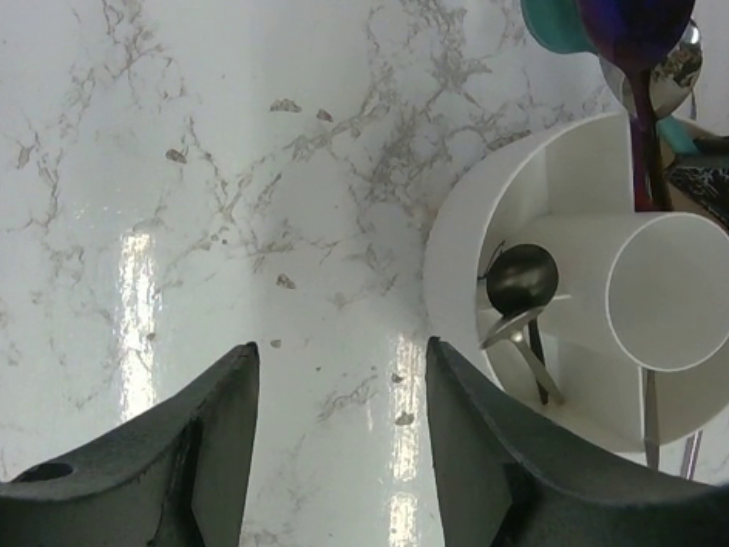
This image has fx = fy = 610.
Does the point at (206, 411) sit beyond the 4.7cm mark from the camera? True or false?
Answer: true
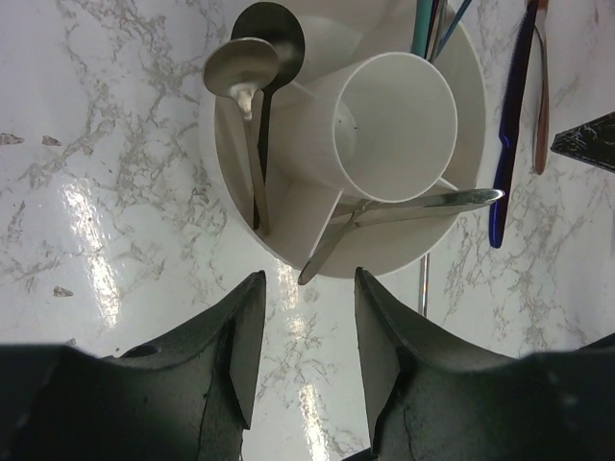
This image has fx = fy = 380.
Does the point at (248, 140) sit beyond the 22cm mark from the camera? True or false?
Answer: false
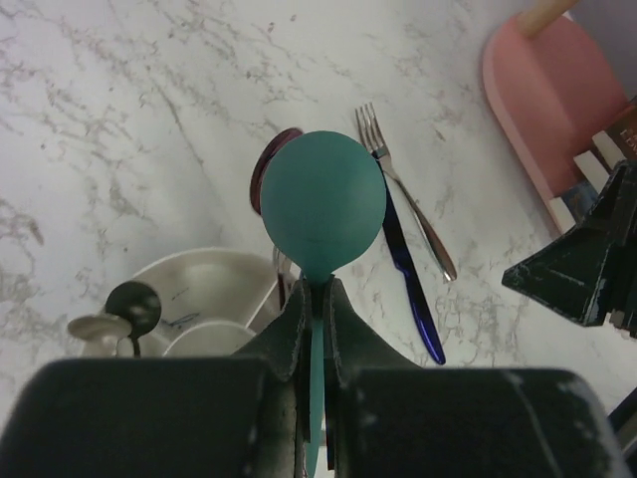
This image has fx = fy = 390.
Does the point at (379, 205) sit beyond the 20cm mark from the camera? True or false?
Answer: false
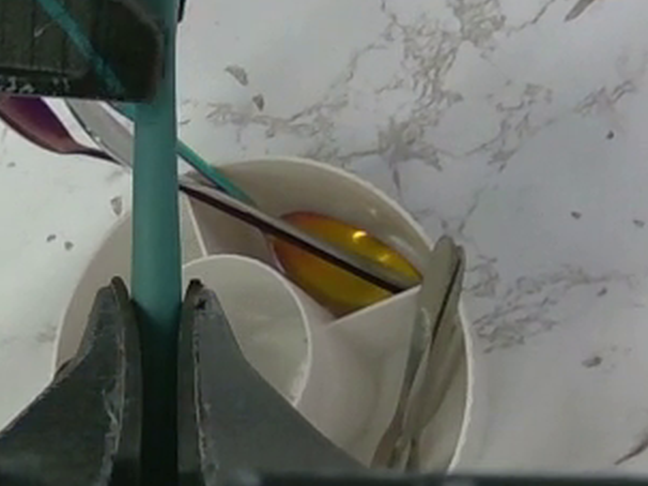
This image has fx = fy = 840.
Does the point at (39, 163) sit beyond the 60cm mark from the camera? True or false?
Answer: false
